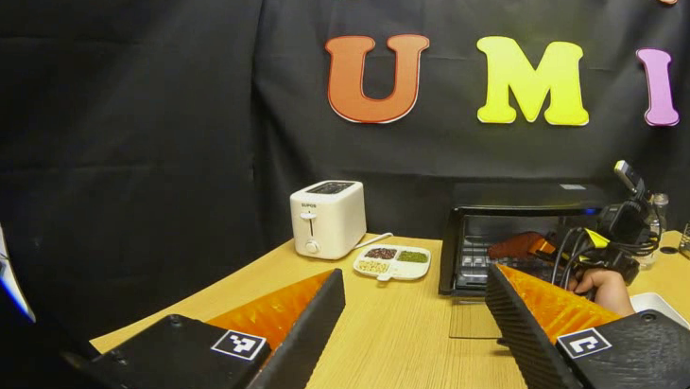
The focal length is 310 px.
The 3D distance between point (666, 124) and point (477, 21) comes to 0.721 metres.
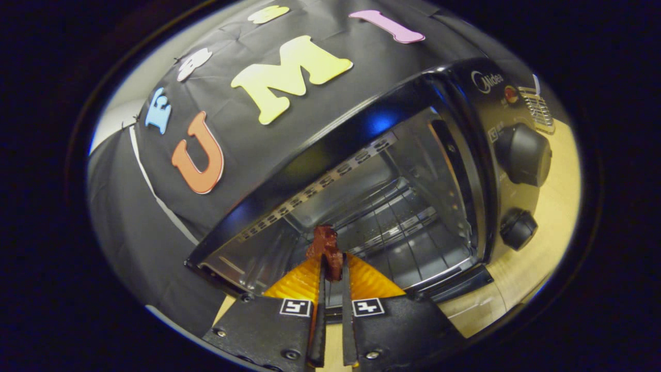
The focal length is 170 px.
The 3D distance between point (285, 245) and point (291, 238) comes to 0.029 metres.
